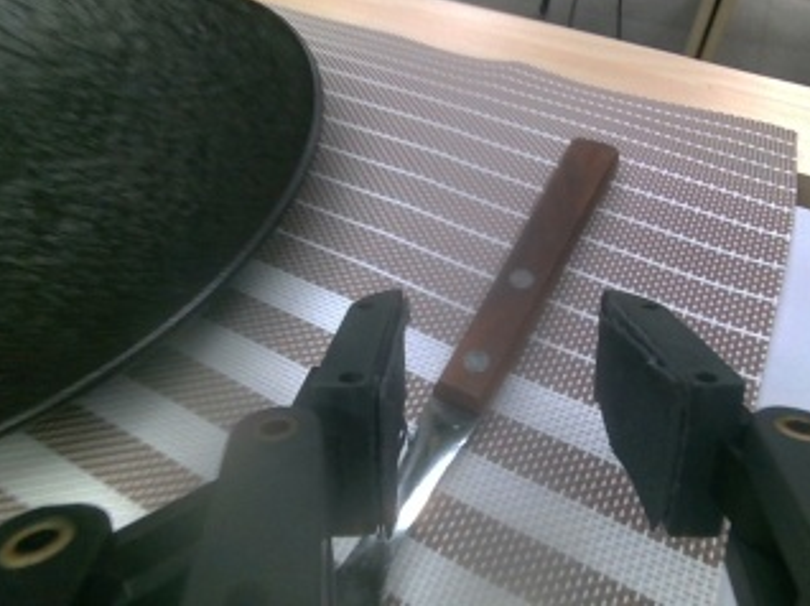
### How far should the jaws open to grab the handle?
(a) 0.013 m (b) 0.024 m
a

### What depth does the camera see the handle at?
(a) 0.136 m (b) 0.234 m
a

